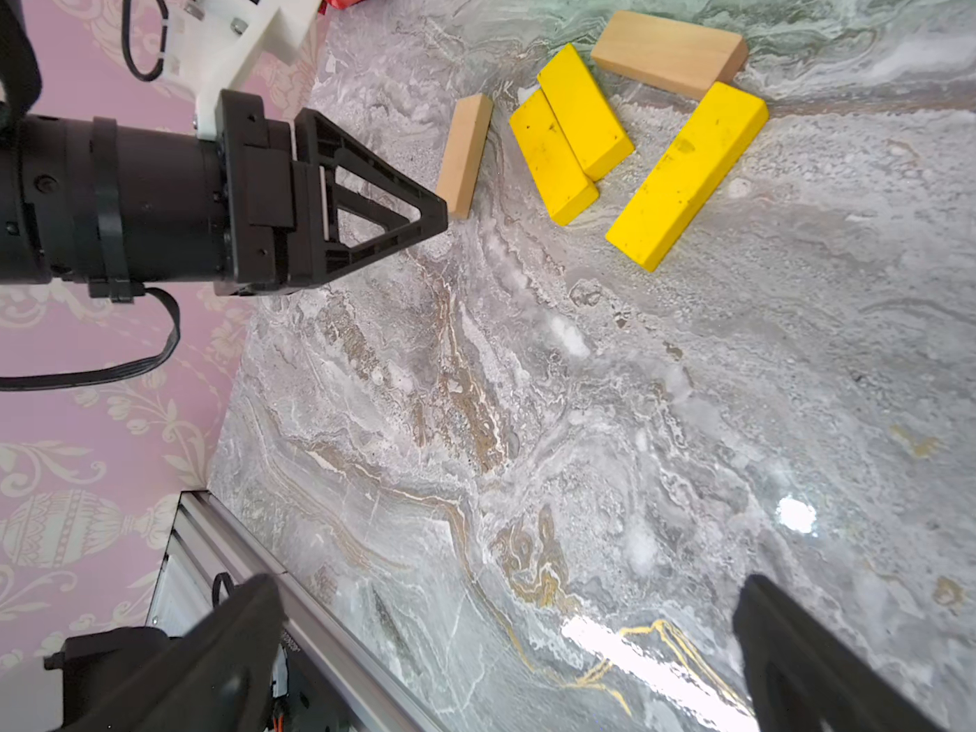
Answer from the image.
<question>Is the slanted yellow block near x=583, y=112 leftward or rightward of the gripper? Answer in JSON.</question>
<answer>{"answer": "right"}</answer>
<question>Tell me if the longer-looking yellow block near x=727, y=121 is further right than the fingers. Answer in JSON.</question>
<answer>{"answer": true}</answer>
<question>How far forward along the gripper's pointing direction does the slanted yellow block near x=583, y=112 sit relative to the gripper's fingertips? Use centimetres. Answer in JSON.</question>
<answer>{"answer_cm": 25.5}</answer>
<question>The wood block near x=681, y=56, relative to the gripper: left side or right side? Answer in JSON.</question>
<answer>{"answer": "right"}</answer>
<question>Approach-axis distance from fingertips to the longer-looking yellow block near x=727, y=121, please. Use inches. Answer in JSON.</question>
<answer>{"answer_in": 7.4}</answer>
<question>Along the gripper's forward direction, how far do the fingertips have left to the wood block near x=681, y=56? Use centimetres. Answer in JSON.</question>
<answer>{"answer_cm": 23.0}</answer>
